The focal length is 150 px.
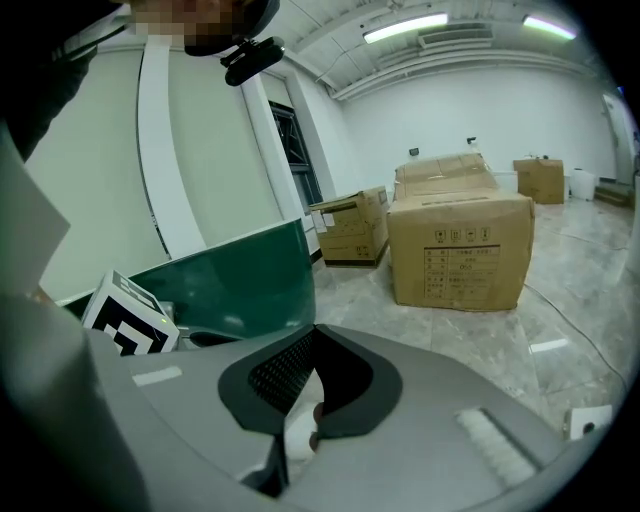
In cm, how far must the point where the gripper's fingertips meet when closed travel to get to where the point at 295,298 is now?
44.8

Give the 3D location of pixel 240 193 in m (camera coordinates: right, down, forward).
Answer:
(-0.618, -0.441, 1.051)

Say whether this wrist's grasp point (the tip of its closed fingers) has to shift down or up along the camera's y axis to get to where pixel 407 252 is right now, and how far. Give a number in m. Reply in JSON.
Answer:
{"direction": "up", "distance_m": 0.045}

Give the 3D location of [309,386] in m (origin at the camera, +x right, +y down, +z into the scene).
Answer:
(-0.037, 0.467, 0.413)

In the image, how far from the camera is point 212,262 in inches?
10.49

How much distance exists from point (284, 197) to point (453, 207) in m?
1.200

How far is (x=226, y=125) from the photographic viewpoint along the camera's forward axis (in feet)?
2.981

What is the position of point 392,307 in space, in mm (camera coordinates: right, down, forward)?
(339, 269, 647)

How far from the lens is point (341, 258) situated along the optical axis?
1152mm

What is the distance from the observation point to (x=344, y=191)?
1962mm

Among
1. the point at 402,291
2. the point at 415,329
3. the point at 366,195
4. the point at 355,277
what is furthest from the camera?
the point at 355,277

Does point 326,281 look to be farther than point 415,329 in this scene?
Yes

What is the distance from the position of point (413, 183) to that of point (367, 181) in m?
2.225

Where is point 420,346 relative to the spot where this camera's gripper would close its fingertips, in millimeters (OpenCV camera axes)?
(362, 288, 318)

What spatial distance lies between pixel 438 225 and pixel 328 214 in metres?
0.717

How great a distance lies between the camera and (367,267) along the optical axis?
105.3 centimetres

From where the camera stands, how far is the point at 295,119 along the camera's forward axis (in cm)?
160.8

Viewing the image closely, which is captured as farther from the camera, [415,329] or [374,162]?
[374,162]

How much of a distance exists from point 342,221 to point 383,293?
0.522 m

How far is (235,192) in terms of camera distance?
3.344ft

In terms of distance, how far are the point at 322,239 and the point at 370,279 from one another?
0.478 metres

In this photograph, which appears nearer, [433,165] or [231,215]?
[433,165]

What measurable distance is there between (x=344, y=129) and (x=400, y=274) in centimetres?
272.0

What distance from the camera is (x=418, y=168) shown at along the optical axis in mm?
702

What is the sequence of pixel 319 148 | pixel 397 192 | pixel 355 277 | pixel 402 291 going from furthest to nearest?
1. pixel 319 148
2. pixel 355 277
3. pixel 397 192
4. pixel 402 291

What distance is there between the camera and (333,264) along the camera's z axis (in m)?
1.231

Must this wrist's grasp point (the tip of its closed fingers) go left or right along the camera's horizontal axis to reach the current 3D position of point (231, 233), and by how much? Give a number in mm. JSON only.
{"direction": "left", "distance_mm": 633}
